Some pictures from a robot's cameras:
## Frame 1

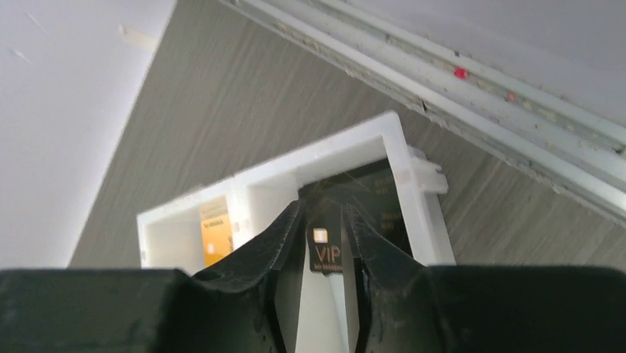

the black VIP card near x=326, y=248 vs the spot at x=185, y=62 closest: black VIP card near x=326, y=248
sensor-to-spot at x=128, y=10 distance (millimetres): 421
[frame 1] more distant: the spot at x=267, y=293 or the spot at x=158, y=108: spot at x=158, y=108
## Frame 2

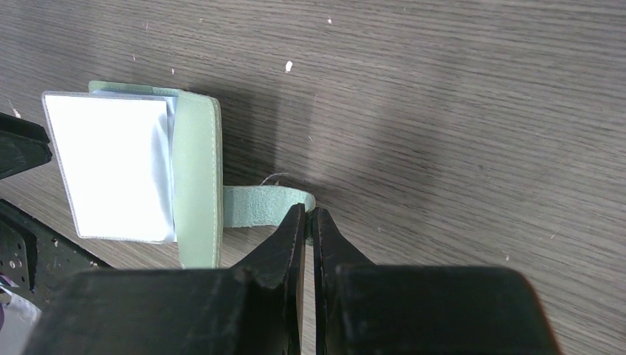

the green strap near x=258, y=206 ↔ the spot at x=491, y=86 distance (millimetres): 122
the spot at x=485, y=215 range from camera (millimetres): 137
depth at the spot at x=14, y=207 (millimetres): 324
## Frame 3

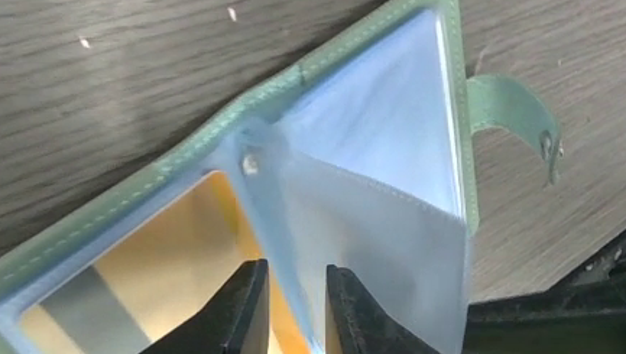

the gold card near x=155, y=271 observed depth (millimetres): 146
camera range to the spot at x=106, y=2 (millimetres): 123
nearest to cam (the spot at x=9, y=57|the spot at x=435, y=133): spot at x=9, y=57
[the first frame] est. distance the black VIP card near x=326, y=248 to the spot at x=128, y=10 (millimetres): 375
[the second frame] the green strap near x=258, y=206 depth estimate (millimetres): 172
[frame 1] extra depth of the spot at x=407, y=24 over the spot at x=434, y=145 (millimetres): 57
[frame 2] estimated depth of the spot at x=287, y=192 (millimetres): 167
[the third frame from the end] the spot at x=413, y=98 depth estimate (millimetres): 281
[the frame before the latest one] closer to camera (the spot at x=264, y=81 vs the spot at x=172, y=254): spot at x=264, y=81
